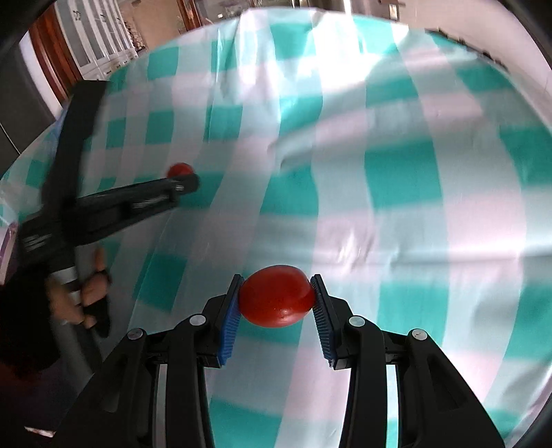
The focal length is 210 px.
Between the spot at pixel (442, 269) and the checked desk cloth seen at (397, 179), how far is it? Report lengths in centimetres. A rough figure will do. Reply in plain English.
8cm
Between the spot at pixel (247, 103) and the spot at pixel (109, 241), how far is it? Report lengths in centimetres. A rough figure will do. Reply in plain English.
27cm
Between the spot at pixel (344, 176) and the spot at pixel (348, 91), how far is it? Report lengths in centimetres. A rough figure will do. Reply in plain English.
12cm
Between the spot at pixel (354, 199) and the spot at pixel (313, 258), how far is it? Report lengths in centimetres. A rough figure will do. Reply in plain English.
6cm
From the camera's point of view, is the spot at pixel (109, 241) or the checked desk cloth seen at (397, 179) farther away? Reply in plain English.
The spot at pixel (109, 241) is further.
